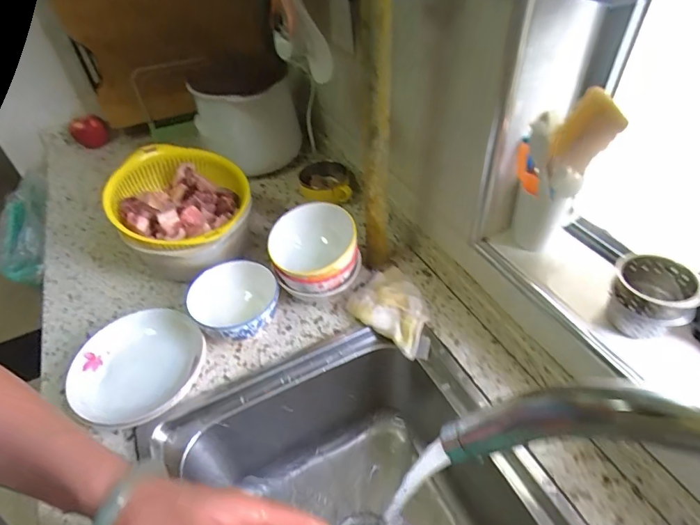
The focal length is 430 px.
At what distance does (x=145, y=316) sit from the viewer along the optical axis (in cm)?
60.9

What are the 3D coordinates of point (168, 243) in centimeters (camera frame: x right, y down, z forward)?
(-26.2, -2.8, 61.6)

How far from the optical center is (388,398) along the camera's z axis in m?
0.705

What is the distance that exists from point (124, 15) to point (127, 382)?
72.8 centimetres

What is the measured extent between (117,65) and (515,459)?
3.403 ft

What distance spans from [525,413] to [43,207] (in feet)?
3.211

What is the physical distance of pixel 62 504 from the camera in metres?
0.294

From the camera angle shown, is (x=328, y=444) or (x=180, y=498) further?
(x=328, y=444)

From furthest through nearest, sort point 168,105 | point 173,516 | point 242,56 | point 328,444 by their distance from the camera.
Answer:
point 168,105 → point 242,56 → point 328,444 → point 173,516

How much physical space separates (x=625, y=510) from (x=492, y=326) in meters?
0.240

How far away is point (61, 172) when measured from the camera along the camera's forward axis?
3.184 ft

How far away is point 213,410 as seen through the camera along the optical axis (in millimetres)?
551

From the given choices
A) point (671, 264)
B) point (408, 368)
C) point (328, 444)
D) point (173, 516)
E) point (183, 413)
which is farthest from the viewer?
point (328, 444)

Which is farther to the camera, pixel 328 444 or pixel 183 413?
pixel 328 444

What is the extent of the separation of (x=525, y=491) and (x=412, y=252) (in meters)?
0.380

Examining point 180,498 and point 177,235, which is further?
point 177,235

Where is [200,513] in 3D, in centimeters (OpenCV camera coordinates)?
(-9.3, 15.7, 26.7)

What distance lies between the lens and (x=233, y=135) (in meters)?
0.870

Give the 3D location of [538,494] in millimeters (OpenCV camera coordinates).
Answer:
(201, 246, 455)

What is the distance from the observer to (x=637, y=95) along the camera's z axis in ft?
1.734

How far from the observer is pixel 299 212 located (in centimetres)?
61.3

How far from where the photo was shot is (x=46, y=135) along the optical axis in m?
1.047

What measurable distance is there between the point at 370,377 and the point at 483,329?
0.194m
